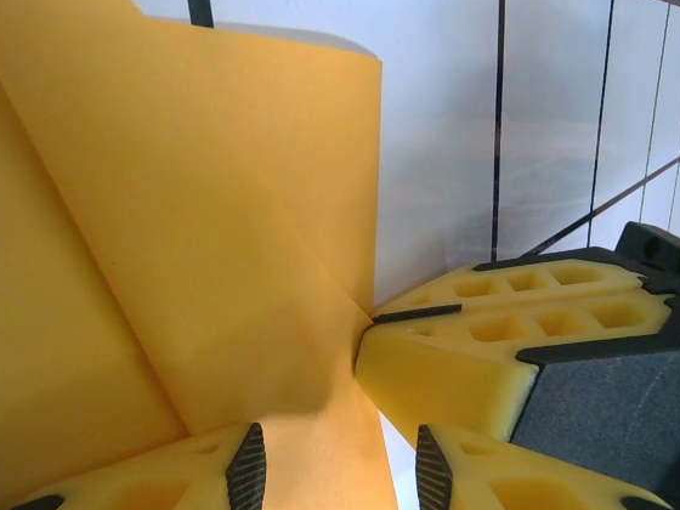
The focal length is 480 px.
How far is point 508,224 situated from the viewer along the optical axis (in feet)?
0.546

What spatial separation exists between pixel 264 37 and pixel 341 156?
0.027 meters

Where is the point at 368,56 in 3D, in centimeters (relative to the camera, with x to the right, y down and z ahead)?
(0.6, -4.2, 10.3)

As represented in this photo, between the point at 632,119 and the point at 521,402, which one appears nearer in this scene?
the point at 521,402

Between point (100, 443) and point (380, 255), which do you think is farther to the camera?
point (380, 255)

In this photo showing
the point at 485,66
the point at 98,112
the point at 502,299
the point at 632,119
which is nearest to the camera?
the point at 98,112

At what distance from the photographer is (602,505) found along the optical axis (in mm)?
60

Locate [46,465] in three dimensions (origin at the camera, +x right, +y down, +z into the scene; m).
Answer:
(-0.043, 0.031, 0.068)

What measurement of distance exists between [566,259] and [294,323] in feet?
0.257

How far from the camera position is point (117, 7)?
63 millimetres

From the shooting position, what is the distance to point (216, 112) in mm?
75

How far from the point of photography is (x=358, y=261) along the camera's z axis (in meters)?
0.110

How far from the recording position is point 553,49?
0.169 meters

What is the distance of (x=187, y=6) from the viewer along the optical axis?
0.073m

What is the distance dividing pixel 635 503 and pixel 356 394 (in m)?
0.061

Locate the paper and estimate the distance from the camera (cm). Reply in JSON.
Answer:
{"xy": [191, 219], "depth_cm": 7.3}

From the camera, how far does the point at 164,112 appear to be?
6.8 centimetres
